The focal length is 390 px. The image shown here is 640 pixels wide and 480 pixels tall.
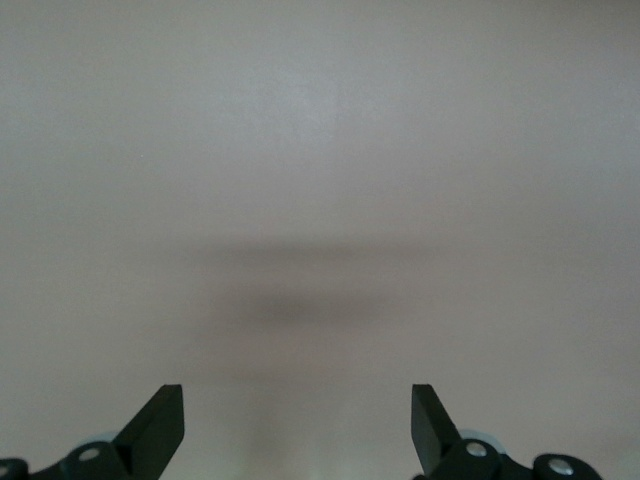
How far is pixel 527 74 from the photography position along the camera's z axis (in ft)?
1.740

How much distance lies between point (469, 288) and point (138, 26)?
1.943ft

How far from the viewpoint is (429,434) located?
0.122 m

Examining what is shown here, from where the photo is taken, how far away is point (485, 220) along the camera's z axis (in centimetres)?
57.3

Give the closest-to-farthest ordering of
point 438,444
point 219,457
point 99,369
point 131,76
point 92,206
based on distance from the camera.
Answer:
1. point 438,444
2. point 131,76
3. point 92,206
4. point 99,369
5. point 219,457

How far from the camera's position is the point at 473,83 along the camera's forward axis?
0.530 meters

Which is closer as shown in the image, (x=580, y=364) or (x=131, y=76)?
(x=131, y=76)

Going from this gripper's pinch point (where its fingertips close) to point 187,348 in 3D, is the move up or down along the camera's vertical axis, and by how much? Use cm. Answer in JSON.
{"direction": "down", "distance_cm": 10.0}

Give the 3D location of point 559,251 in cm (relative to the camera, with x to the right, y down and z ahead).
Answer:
(36.1, 1.1, 58.8)

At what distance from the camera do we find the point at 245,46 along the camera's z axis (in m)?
0.511

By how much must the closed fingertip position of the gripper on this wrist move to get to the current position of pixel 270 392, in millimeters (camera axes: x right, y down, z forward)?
(-74, 176, 458)

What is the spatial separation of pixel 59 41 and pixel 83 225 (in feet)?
0.799

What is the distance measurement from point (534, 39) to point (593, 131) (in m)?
0.156

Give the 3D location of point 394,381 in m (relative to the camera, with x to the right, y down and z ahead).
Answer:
(0.116, 0.222, 0.626)

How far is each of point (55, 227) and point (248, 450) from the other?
1.514 ft

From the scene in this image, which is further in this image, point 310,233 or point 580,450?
point 580,450

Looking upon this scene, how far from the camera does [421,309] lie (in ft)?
1.970

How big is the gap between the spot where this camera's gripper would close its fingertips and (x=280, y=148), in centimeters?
42.8

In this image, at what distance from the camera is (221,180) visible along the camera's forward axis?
54.8 cm

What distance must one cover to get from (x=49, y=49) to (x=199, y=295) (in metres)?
0.383

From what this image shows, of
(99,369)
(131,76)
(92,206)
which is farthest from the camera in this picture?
(99,369)

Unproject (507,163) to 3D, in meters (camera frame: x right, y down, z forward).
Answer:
(0.266, -0.117, 0.556)

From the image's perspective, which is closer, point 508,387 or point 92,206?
point 92,206

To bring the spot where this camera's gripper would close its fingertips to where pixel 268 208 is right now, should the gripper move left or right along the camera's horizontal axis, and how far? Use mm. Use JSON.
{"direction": "left", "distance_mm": 68}

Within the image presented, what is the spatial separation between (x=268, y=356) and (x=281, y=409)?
0.097 m

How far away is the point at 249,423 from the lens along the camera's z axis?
63.3cm

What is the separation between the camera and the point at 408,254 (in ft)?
1.905
